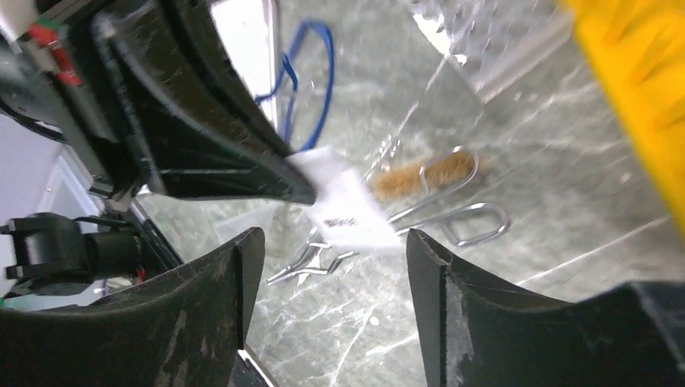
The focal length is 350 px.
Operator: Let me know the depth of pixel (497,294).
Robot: 7.4 centimeters
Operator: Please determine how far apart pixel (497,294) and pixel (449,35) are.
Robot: 28.0 centimeters
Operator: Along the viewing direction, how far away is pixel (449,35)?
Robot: 29.9 centimeters
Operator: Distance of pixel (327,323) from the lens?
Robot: 34.5 centimeters
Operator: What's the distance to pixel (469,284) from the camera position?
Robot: 8.5 centimeters
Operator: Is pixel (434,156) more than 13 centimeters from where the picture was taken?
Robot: yes
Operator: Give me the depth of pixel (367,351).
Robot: 32.3 centimeters
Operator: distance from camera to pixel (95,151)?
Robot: 14.3 centimeters
